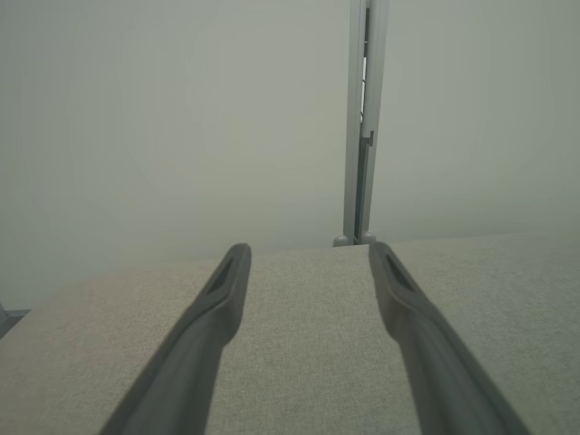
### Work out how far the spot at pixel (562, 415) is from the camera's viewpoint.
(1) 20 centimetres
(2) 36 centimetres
1

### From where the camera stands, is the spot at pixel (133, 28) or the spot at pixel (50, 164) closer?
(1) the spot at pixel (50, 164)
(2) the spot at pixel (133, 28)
2

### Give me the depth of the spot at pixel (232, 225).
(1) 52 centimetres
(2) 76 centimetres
2

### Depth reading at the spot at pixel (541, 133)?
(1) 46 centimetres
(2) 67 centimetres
2

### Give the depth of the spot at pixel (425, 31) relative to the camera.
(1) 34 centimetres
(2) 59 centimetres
2

